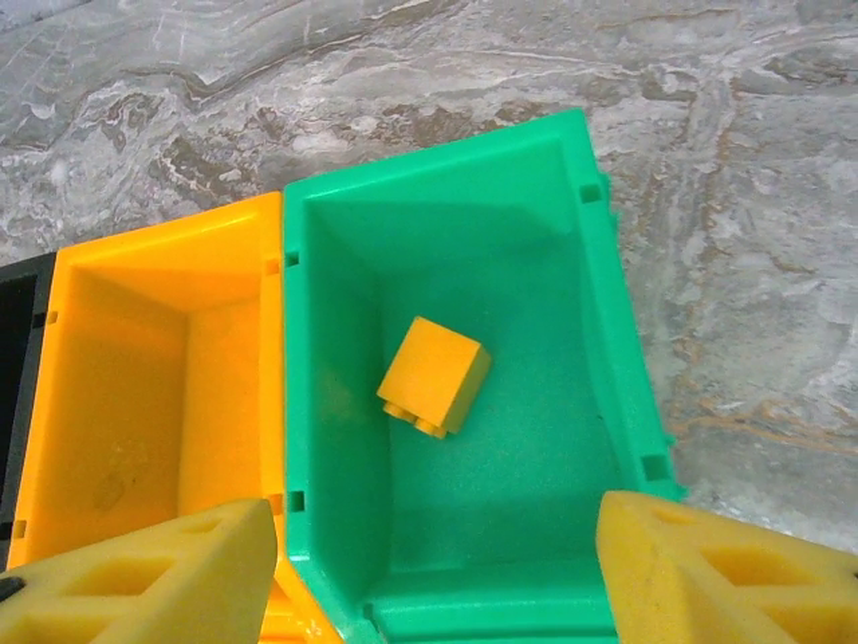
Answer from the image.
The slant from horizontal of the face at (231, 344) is 0°.
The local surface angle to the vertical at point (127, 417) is 0°.
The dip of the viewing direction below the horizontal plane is 66°.
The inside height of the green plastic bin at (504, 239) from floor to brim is 3 in.
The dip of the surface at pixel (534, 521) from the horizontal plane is 0°.
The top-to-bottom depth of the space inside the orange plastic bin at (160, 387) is 3 in.
